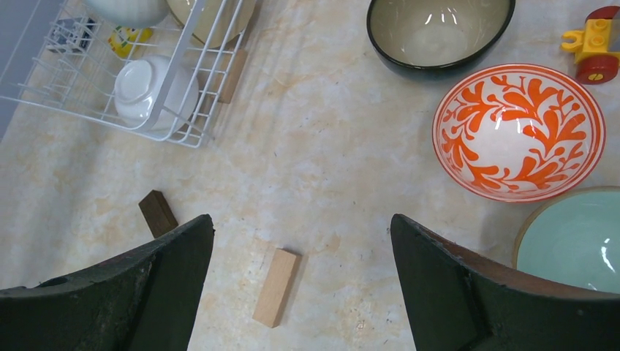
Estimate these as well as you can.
### Pushing the orange-red patterned bowl at pixel [520, 123] leftward: does that bring it nearer the image centre?
yes

### Suppose a robot must pull the toy vehicle at pixel [597, 61], not push it, so it ends up further off-centre in the image. Which side of the toy vehicle at pixel [597, 61] should the gripper hold, right or left?
right

### If the dark bowl at pixel [431, 36] gets towed away from the middle of the image, which side goes last, left or right?
left

